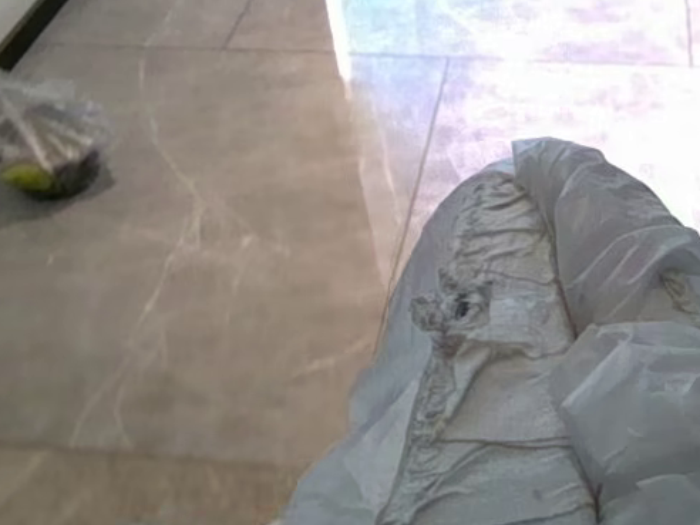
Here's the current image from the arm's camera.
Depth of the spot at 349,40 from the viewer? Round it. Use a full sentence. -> From where the picture was taken, the spot at 349,40 is about 166 centimeters away.
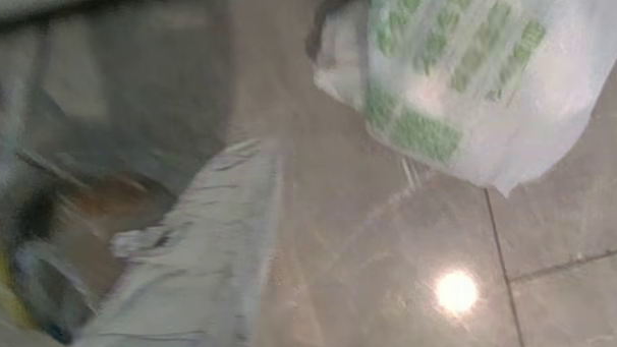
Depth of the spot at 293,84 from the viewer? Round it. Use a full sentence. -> From where the picture was taken, the spot at 293,84 is about 67 centimeters away.
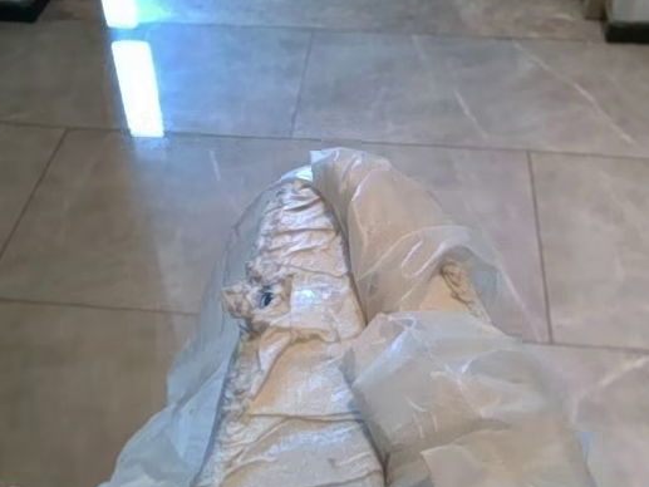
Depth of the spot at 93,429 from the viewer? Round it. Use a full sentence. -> From where the picture was taken, the spot at 93,429 is about 101 centimeters away.
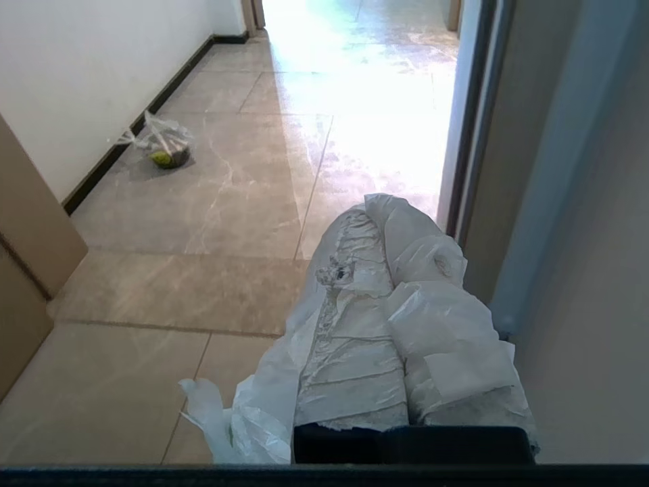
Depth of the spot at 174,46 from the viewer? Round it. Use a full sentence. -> From where the picture was taken, the spot at 174,46 is about 208 centimeters away.
